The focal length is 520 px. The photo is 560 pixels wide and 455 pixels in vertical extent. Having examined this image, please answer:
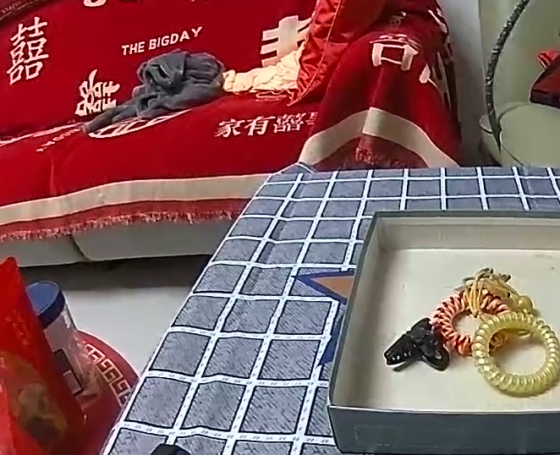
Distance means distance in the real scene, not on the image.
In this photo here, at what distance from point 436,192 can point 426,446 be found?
0.321m

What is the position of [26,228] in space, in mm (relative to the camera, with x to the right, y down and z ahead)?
(-738, -20, 1386)

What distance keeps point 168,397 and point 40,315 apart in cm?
30.7

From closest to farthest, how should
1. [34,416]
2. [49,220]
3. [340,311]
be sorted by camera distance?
[340,311]
[34,416]
[49,220]

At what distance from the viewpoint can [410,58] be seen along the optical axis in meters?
0.967

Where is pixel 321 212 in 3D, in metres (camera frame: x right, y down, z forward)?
(0.040, -0.014, 0.505)

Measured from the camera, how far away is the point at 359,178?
0.564 m

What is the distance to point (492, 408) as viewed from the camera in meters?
0.251

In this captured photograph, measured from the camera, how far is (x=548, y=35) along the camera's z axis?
1125mm

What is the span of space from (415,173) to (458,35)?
1373 mm

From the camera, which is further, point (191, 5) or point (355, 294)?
point (191, 5)

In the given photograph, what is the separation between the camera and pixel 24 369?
0.501 meters

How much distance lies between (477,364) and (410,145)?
2.628 feet

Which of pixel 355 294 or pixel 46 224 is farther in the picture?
pixel 46 224

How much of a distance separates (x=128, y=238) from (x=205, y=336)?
106.6 centimetres

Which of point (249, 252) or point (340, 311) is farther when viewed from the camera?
point (249, 252)

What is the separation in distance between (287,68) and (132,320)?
32.31 inches

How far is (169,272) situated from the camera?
154.5 cm

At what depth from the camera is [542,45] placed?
1.122m

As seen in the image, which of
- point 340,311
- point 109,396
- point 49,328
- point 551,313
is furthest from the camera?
point 109,396

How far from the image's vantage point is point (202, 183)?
1195 mm

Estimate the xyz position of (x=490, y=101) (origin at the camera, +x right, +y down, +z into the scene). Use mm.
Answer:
(382, -248, 909)

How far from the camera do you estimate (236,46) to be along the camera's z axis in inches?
63.65
